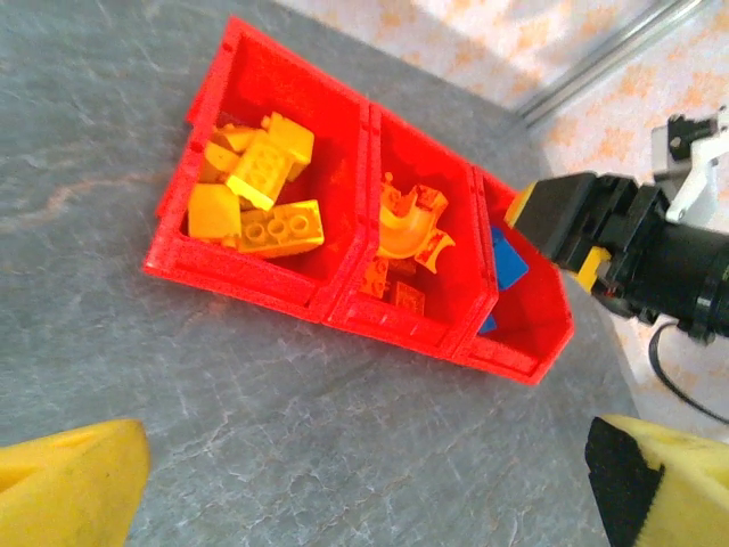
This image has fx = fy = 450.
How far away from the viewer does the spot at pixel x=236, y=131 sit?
329 millimetres
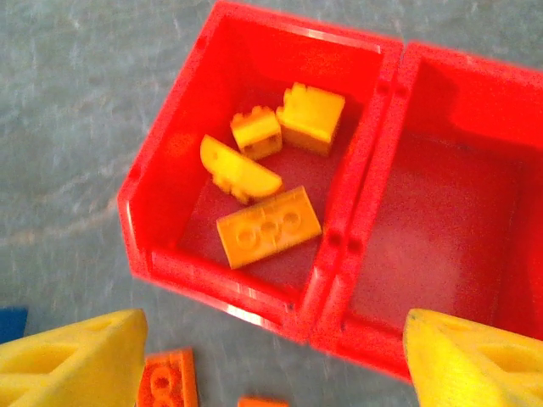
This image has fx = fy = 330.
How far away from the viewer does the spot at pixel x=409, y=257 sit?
229 millimetres
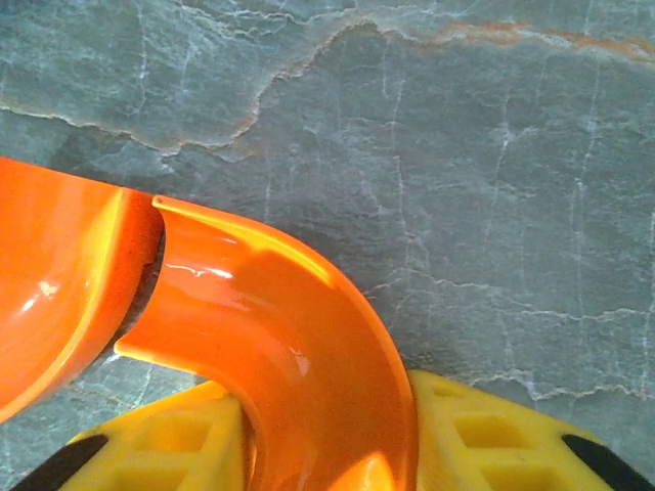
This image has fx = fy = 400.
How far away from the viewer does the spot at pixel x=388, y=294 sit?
95 millimetres
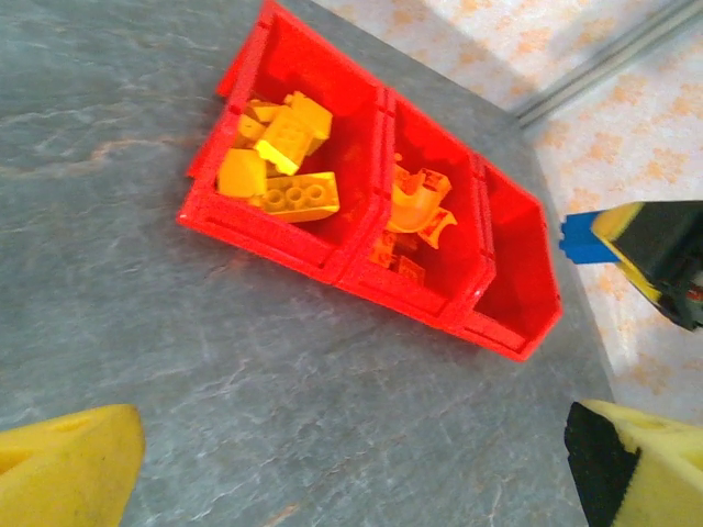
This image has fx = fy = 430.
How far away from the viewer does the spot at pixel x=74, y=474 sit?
76 millimetres
